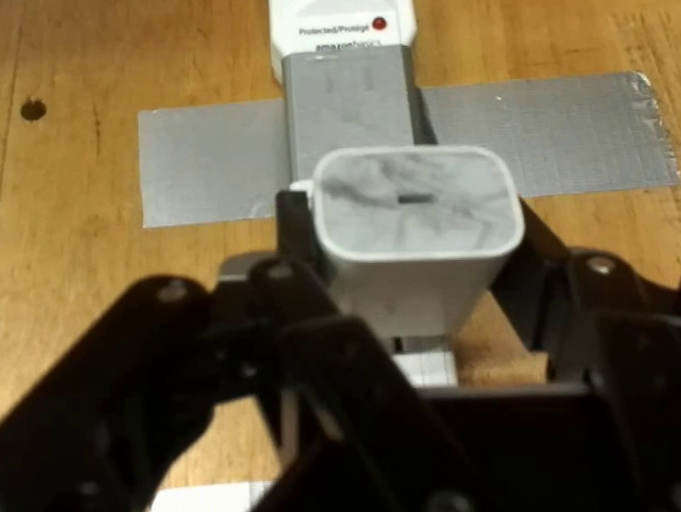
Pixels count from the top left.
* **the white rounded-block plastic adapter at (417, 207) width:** 1.7 in
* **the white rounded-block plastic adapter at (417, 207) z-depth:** 5.6 in
